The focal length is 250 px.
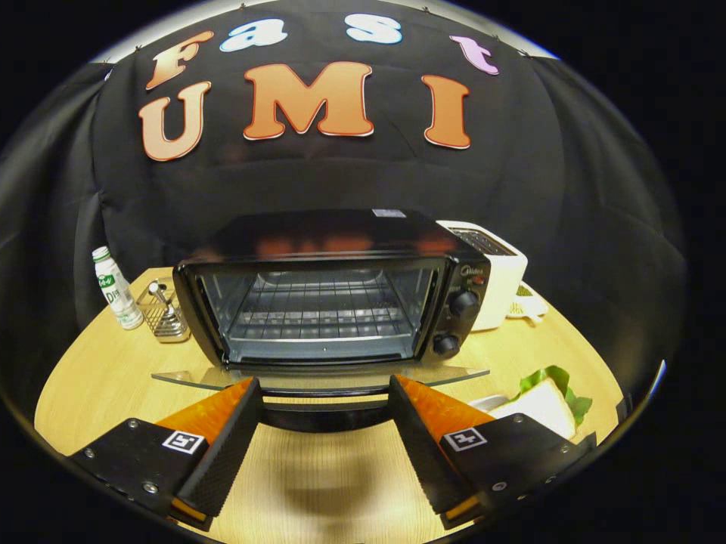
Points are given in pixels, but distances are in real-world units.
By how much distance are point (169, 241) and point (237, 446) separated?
852mm

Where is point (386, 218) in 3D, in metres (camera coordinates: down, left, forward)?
(-0.088, -0.035, 0.350)

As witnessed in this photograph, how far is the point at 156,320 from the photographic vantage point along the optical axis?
0.978 ft

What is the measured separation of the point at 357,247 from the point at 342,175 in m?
0.447

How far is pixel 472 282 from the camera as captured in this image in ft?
0.800

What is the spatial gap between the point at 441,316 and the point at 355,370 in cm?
13.1

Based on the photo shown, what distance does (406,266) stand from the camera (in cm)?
23.0

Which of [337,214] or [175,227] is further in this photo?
[175,227]

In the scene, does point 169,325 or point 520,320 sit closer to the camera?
point 169,325

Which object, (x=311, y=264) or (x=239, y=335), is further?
(x=239, y=335)

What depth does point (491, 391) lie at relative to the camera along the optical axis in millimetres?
279

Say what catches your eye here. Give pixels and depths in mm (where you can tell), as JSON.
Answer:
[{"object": "toaster oven", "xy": [324, 302]}, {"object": "small bottle", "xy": [116, 291], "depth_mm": 271}, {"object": "sandwich", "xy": [543, 404]}, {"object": "wooden table", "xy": [90, 385]}, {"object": "wire caddy", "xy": [165, 313]}, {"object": "white toaster", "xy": [497, 276], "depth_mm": 346}]

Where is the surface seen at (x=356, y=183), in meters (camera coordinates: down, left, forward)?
(-0.268, 0.010, 0.617)

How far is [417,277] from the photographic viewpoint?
296mm

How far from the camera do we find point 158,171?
50.7 cm

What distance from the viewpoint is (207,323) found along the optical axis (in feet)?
0.764

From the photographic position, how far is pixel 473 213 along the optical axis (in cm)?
70.5

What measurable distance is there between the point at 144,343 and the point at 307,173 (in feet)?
1.910
